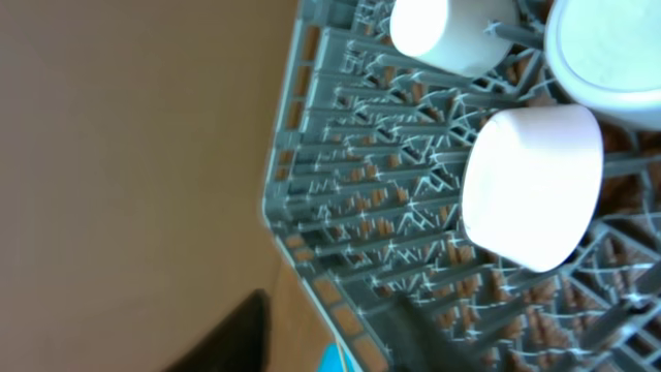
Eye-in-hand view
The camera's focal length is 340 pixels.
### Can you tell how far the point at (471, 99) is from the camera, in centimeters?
26.4 centimeters

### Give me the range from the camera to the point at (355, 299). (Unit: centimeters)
47.1 centimeters

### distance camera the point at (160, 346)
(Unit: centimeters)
72.9 centimeters

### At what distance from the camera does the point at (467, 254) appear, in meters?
0.359 meters

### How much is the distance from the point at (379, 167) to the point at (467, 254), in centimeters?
15.8 centimeters

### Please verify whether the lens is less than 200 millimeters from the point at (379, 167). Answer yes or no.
no

